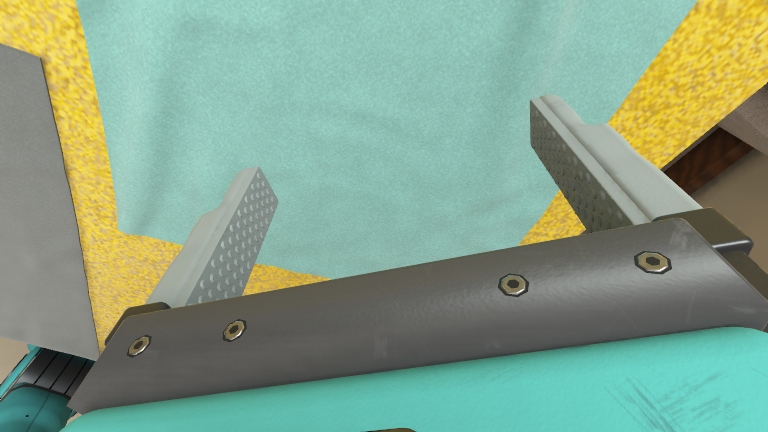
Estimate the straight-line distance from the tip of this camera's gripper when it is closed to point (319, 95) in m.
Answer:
0.142

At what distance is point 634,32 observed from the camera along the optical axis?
0.238 m

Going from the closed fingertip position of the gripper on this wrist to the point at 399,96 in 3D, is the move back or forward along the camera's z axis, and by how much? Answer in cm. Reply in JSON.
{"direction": "forward", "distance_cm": 11.6}

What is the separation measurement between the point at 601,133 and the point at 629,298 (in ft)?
0.231

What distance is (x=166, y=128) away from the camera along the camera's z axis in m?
0.281

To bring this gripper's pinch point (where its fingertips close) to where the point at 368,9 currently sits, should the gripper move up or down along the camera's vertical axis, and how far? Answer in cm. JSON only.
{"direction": "up", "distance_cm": 10.7}

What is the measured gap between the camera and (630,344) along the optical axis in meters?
0.047

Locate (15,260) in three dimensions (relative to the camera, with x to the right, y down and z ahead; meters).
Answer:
(-0.387, 0.047, 0.380)

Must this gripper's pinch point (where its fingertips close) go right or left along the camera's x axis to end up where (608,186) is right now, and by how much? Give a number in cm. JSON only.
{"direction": "right", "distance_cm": 5.2}

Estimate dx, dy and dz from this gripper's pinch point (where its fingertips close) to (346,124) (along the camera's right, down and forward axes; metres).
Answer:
(-0.032, -0.046, 0.130)

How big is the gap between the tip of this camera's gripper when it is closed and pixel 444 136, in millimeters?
148

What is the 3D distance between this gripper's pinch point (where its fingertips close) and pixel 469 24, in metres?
0.142

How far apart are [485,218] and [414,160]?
93 mm

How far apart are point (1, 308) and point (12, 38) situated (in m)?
0.361

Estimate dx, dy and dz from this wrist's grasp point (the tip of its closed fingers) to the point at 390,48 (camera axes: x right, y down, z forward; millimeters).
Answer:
(1, -89, 96)

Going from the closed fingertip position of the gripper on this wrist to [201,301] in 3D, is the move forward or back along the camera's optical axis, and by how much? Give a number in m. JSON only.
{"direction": "back", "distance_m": 0.048}

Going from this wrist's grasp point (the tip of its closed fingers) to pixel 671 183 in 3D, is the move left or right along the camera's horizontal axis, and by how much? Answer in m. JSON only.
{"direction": "right", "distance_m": 0.063}

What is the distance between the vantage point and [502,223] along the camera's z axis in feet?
1.122

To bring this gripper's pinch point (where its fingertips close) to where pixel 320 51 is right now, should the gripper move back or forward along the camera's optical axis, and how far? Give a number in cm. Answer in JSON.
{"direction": "forward", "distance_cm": 9.7}

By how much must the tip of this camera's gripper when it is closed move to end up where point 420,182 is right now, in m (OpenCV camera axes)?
(0.028, -0.004, 0.163)
